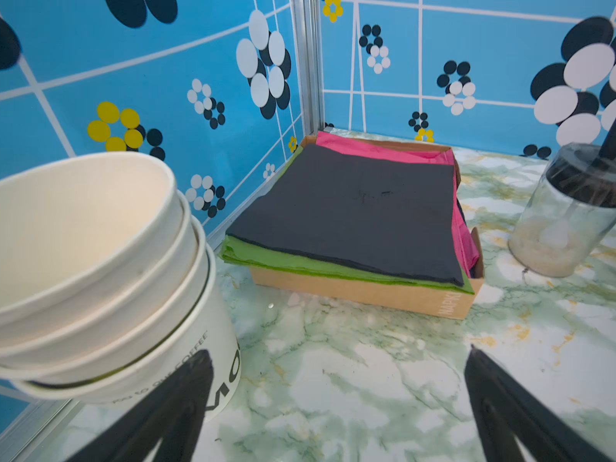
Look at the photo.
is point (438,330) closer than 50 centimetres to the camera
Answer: yep
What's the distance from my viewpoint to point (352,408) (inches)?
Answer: 7.6 inches
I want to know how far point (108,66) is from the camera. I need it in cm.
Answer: 24.3 centimetres
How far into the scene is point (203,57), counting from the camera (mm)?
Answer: 320 millimetres
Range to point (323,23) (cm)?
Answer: 45.5 centimetres
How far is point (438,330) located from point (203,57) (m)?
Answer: 0.383 metres
